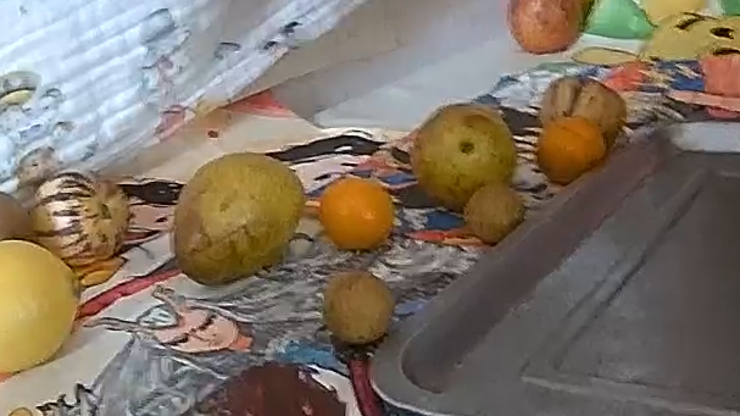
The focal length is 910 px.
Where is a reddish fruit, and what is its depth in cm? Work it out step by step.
Location: (546, 15)
Endpoints: (507, 17), (582, 17)
Apparent span = 582 - 507 = 75 px
Real span ≈ 6.3 cm
Distance = focal length * real span / apparent span = 910 * 6.3 / 75 = 76.4 cm
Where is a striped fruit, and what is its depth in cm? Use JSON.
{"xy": [77, 216], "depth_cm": 41.4}
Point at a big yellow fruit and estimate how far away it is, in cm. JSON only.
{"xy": [6, 305], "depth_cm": 32.6}
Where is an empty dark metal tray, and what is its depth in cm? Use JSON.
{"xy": [735, 293], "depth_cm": 34.6}
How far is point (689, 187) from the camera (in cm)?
44.6
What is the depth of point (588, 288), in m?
0.366
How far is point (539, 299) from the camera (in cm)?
36.1
